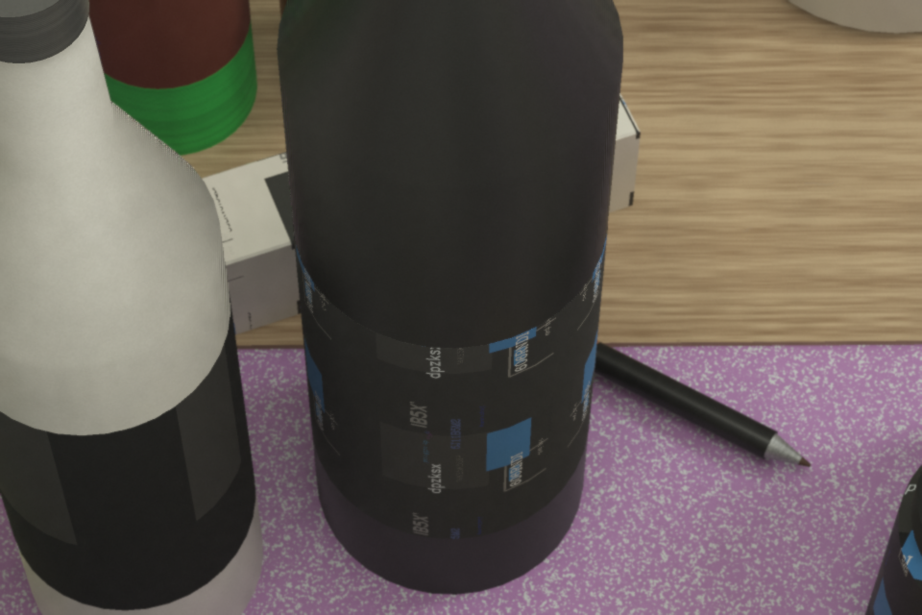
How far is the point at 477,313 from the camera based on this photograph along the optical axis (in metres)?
0.694

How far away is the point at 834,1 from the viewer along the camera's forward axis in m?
0.944

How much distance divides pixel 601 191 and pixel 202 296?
0.108 m

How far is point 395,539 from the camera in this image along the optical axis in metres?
0.815

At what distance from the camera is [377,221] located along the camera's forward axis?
0.663m

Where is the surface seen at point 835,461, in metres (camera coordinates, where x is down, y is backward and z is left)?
(0.051, -0.866, -0.124)

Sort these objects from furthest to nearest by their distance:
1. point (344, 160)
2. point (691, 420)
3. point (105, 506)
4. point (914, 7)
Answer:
point (914, 7) → point (691, 420) → point (105, 506) → point (344, 160)

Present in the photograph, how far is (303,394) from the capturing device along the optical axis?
879 mm

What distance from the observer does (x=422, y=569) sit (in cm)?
82.7

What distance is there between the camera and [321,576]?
33.22 inches

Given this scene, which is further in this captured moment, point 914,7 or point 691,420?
point 914,7

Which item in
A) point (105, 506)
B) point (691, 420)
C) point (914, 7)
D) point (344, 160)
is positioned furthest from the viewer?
point (914, 7)

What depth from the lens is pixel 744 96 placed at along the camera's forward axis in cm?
94.1

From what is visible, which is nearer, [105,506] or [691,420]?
[105,506]

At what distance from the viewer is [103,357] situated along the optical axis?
2.195 feet

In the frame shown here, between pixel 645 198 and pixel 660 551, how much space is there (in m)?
0.136

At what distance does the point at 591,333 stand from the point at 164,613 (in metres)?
0.160

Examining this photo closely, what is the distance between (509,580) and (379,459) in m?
0.090

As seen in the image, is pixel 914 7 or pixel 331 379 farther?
pixel 914 7

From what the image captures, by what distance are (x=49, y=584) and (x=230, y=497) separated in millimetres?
68

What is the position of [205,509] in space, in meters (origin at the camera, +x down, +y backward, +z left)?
(0.059, -0.762, 0.074)

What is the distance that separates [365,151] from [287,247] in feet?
0.706

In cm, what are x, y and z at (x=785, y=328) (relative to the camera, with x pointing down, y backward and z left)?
(0.7, -89.0, -11.0)
